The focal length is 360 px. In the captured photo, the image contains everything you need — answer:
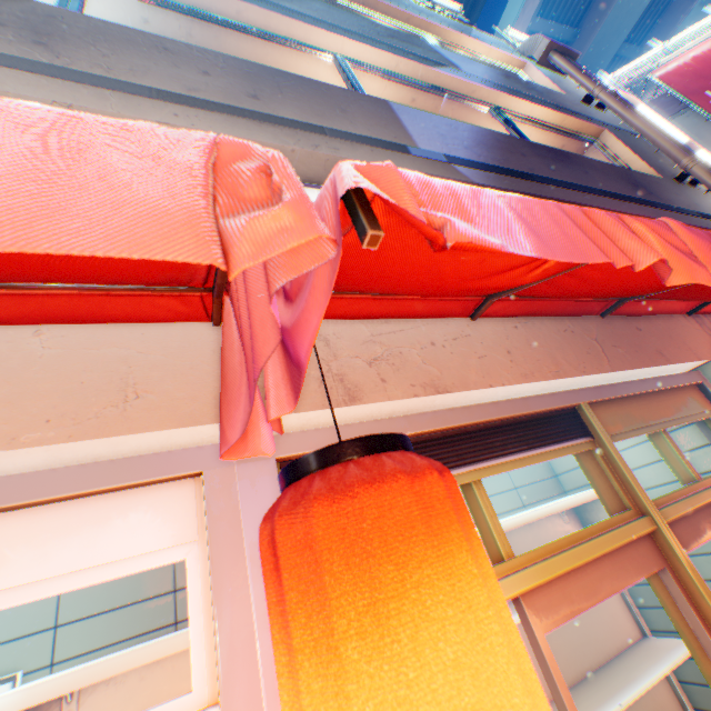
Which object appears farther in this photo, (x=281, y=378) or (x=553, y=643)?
(x=553, y=643)

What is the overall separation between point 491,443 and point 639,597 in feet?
10.7

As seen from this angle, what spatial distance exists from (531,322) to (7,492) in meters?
2.69

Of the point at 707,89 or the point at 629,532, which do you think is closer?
the point at 629,532

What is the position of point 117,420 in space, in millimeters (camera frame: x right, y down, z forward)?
(-820, 224, 1224)

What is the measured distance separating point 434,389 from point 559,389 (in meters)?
1.13

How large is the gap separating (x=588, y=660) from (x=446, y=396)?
3.21 meters

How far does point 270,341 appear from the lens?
0.74m

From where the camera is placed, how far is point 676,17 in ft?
67.3

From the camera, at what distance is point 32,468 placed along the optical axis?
122 centimetres

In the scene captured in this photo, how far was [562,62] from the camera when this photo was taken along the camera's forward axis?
26.8 ft

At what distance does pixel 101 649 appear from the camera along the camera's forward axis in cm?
227

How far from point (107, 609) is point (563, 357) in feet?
11.3

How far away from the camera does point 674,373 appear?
2873 millimetres

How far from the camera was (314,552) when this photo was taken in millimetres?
577

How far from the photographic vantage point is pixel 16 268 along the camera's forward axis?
888mm

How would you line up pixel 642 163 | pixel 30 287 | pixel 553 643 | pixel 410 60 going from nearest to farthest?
pixel 30 287
pixel 553 643
pixel 410 60
pixel 642 163

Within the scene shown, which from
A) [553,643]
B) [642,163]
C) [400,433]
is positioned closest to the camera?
[400,433]

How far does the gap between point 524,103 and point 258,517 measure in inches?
297

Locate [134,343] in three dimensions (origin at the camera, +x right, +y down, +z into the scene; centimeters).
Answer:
(-87, -5, 140)

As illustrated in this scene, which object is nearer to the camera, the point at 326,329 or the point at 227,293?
the point at 227,293

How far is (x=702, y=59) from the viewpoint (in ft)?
37.7

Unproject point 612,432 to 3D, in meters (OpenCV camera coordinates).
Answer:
(1.67, 0.50, 2.31)
